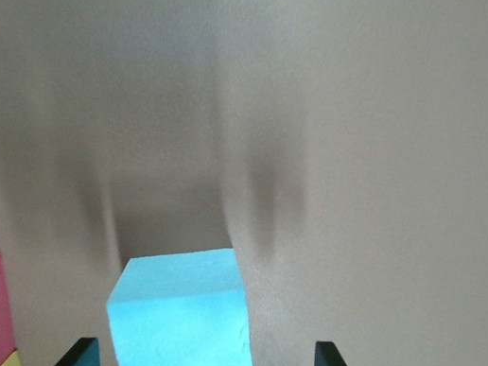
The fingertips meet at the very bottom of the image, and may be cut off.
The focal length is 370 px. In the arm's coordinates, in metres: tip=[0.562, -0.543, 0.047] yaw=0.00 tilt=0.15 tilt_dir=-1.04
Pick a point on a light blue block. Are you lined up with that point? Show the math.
Light blue block: pixel (181, 335)
Going straight down, the gripper lands at: (207, 360)
Gap right in the picture ≈ -0.010 m
Gap up in the picture ≈ 0.023 m
Picture right, in the arm's axes = (cos(yaw), sin(yaw)) = (cos(0.00), sin(0.00)) = (1.000, 0.000)
Picture up, in the arm's axes = (-sin(yaw), cos(yaw)) = (0.000, 1.000)
Move = gap right * picture right + gap up * picture up = -0.010 * (1.000, 0.000) + 0.023 * (0.000, 1.000) = (-0.010, 0.023) m
Goal = tip + move = (0.562, -0.543) + (-0.010, 0.023) = (0.552, -0.520) m
Length of the move = sqrt((-0.010)^2 + 0.023^2) = 0.025 m
Lined up (within 0.02 m)? 0.025 >= 0.02, so no
